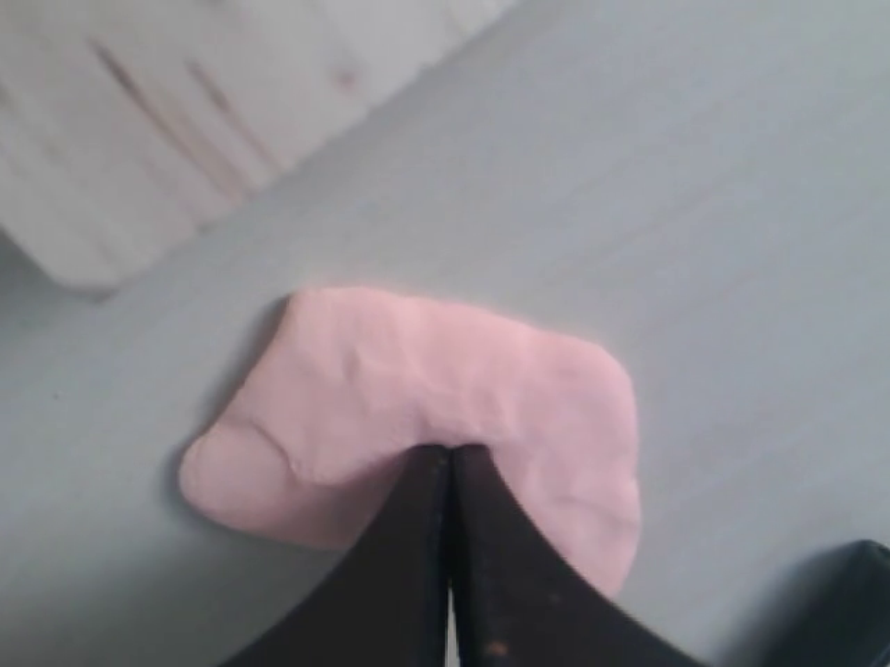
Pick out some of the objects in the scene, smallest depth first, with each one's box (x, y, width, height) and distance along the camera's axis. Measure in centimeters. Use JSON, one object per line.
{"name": "pink cloth", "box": [181, 288, 459, 307], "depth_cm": 11.2}
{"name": "black plastic object", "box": [763, 542, 127, 125], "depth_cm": 13.5}

